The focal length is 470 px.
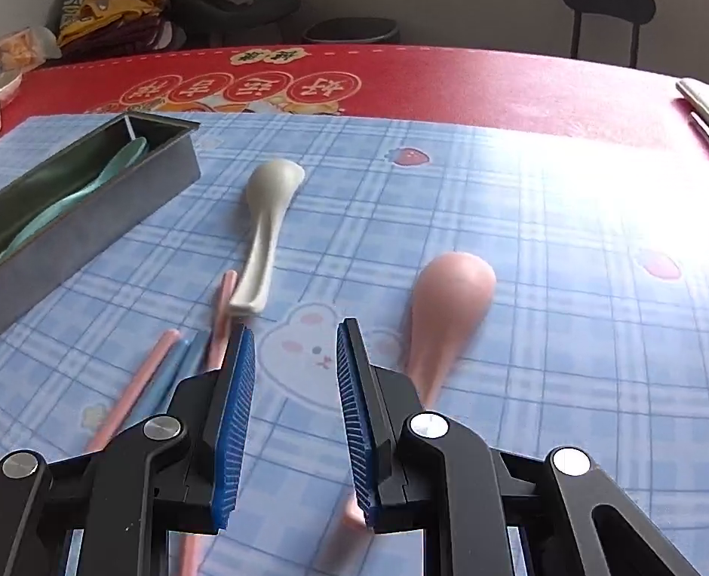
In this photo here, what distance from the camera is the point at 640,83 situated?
1.304 ft

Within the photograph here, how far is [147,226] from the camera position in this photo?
0.906 feet

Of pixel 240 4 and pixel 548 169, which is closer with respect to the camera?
pixel 548 169

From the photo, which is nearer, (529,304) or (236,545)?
(236,545)

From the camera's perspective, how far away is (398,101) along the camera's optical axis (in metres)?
0.381

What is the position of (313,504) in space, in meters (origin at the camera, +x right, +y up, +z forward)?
(-0.012, -0.078, 0.154)

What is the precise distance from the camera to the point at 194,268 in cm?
24.5

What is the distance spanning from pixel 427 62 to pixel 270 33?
830 millimetres

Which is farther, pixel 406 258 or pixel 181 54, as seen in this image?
pixel 181 54

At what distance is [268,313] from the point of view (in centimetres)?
22.0

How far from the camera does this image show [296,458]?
0.168 meters

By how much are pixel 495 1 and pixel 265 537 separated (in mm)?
1217

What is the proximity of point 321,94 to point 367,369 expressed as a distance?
1.191 ft

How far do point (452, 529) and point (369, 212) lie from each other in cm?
22.6

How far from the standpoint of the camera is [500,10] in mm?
991

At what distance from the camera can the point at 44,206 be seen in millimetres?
284

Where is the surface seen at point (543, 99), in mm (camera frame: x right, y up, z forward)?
(175, 161, 371)

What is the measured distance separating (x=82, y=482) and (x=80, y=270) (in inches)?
8.77

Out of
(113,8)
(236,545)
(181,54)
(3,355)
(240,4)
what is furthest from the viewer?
(240,4)

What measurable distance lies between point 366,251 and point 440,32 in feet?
3.511

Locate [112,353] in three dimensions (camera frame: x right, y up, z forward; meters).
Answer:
(-0.117, -0.035, 0.205)

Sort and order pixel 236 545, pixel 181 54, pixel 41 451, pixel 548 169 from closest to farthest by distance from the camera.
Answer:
pixel 236 545, pixel 41 451, pixel 548 169, pixel 181 54

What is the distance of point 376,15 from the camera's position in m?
1.087
